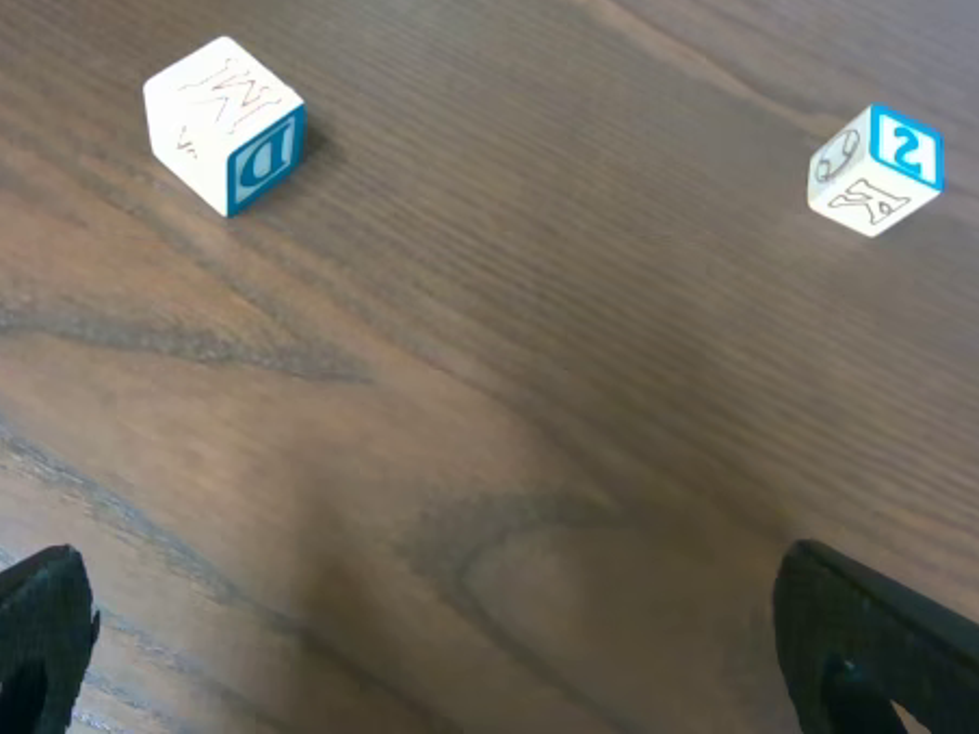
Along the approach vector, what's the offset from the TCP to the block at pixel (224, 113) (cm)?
~11.2 centimeters.

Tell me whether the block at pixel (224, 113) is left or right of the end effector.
Left.

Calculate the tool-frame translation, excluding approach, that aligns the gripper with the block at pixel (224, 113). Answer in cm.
Left by 5.0 centimeters, up by 5.0 centimeters.

